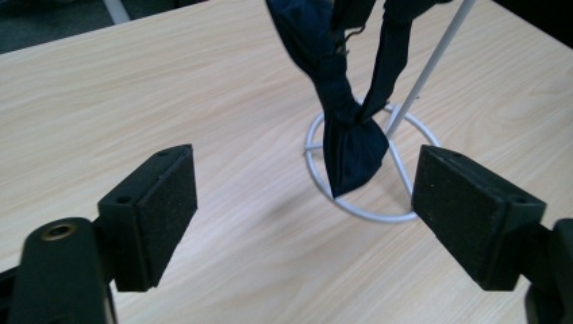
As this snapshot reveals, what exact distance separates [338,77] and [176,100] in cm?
21.2

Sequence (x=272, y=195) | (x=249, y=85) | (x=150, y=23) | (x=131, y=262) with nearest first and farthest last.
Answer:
(x=131, y=262) < (x=272, y=195) < (x=249, y=85) < (x=150, y=23)

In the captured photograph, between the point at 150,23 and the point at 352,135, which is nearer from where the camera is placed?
the point at 352,135

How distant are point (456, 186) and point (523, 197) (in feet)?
0.05

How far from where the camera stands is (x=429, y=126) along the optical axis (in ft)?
1.03

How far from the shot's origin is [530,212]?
6.7 centimetres

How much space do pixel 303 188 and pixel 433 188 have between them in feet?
0.56

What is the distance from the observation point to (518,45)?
41.4 centimetres

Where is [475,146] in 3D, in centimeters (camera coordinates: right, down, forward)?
(19.7, -1.7, 30.5)

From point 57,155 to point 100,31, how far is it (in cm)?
17.8

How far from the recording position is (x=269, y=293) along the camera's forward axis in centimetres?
21.4

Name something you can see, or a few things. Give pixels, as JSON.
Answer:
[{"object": "wire rack", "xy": [377, 203]}]

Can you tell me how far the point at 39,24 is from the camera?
131.0 cm

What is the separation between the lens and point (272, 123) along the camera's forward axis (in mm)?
298

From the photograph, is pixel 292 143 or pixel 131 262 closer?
pixel 131 262

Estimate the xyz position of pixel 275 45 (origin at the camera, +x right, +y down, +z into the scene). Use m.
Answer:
(-0.015, -0.146, 0.364)

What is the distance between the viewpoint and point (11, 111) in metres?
0.28

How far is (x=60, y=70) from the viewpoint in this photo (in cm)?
31.1
